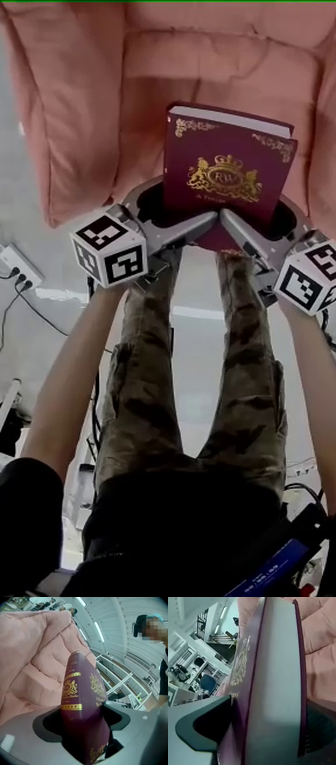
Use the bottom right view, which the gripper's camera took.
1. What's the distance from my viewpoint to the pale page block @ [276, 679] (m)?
0.08 metres.
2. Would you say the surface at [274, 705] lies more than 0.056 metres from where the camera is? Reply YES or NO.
YES.
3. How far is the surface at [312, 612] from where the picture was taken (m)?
0.28 metres.
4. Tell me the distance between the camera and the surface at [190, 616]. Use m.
3.10 metres.
